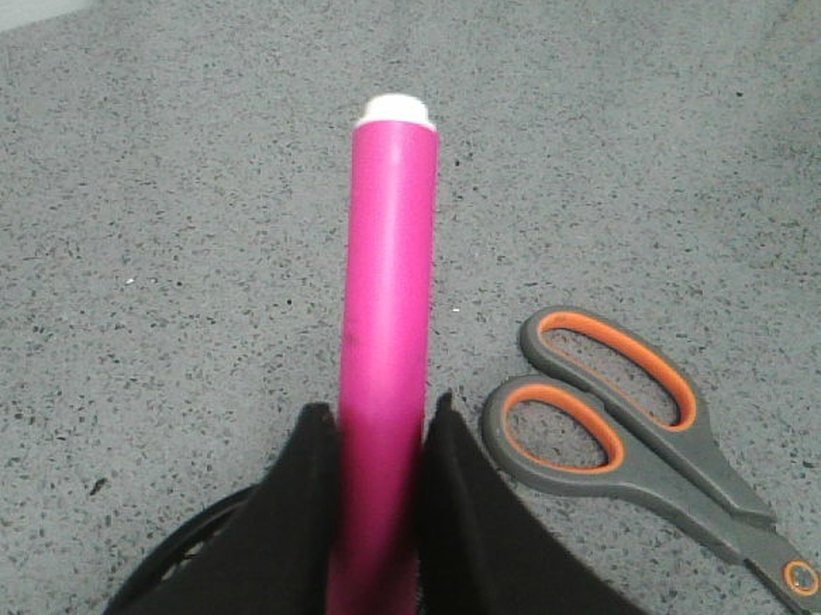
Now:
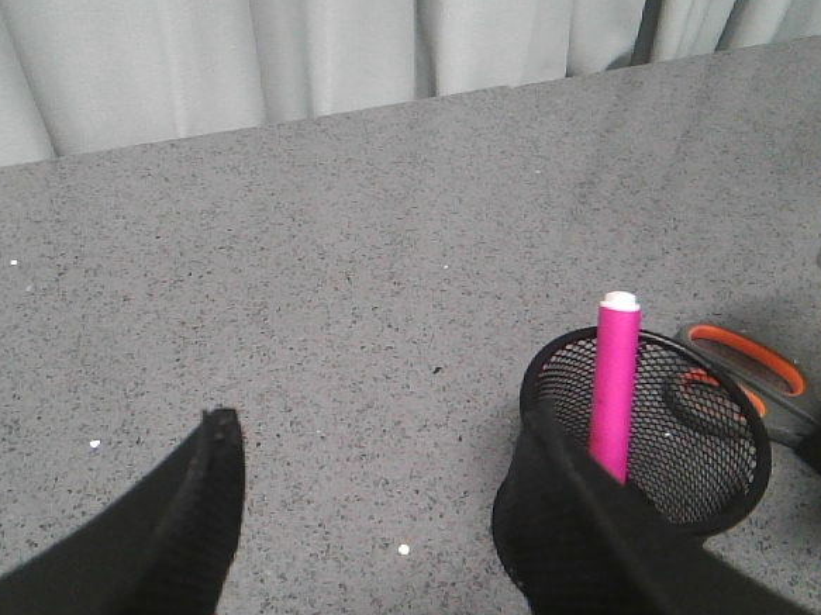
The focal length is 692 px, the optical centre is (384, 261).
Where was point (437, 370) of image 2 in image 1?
[98, 487]
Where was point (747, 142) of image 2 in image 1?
[556, 16]
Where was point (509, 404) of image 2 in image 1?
hidden
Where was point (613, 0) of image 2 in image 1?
out of view
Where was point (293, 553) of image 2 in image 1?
out of view
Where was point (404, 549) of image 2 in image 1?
out of view
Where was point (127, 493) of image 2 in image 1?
on the gripper
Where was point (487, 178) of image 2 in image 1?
[202, 117]
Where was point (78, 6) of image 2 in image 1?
out of view
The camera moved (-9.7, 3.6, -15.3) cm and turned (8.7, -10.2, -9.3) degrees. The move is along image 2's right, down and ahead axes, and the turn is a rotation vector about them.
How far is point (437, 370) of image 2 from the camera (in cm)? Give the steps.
Same point in image 1: (98, 487)
Lens distortion: small
Corrected for the turn = (98, 487) rotated by (-8.7, 10.2, 9.3) degrees = (181, 551)
Parallax in x = 181 - 437 = -256 px
Pixels from centre = 181 - 384 = -203 px
Depth = (focal length × move right - pixels from centre × move ahead) / parallax = (692 × (-9.7) - (-203) × (-15.3)) / (-256) = (-6712.4 - 3105.9) / (-256) = -9818.3 / (-256) = 38.4 cm
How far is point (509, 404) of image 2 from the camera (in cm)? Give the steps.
Same point in image 1: hidden, so can't triangulate
Depth ≈ 37.3 cm
